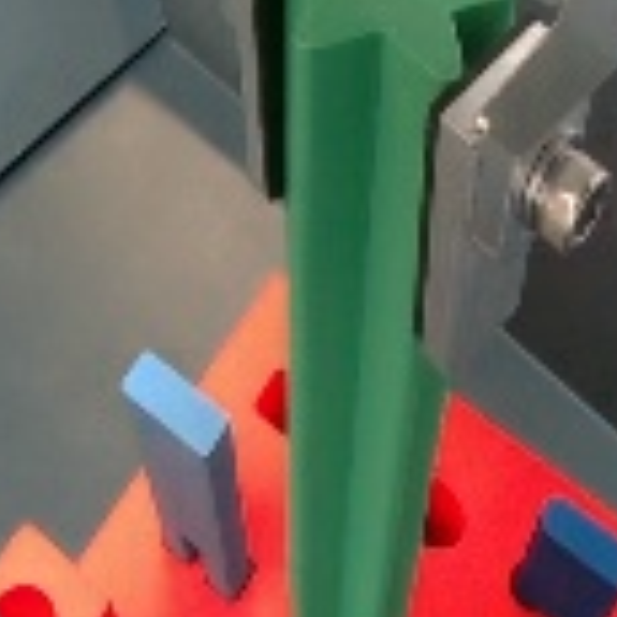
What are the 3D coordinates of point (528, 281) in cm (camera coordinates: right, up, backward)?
(12.4, 1.1, -47.0)

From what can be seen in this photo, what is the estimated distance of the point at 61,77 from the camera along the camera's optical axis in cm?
56.9

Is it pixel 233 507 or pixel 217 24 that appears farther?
pixel 217 24

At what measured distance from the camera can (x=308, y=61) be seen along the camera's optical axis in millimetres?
119

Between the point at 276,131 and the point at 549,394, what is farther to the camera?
the point at 549,394

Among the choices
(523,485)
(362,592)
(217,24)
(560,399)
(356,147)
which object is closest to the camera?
(356,147)

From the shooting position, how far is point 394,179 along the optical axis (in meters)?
0.131

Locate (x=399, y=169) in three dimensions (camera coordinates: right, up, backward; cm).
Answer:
(1.4, 1.6, -12.8)

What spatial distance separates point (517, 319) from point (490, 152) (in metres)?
0.391

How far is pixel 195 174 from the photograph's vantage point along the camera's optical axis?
552mm

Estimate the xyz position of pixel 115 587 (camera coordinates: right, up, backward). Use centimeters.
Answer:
(-8.7, -9.4, -37.4)

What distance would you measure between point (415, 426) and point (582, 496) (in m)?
0.262

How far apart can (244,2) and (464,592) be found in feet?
0.921

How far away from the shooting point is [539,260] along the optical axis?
461 millimetres

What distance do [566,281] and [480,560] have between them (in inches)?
5.46

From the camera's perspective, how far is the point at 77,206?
0.542 meters

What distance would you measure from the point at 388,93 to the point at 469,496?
0.287 m

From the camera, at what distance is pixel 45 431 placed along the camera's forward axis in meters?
0.468

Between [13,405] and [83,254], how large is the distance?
0.281 feet

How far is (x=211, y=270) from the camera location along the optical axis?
20.33 inches

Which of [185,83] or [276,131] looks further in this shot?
[185,83]

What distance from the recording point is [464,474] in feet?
1.298

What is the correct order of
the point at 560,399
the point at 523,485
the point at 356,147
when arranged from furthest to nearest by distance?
the point at 560,399
the point at 523,485
the point at 356,147
